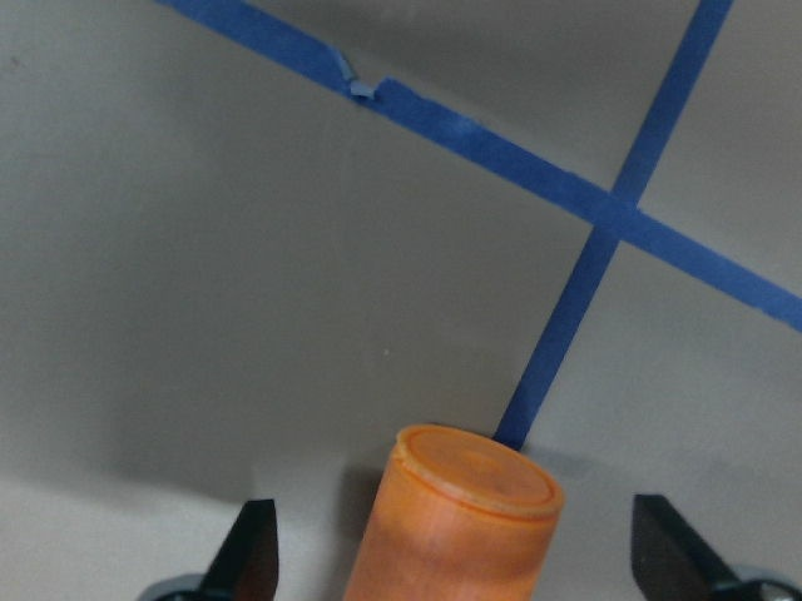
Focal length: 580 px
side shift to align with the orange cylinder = 1 mm to the right
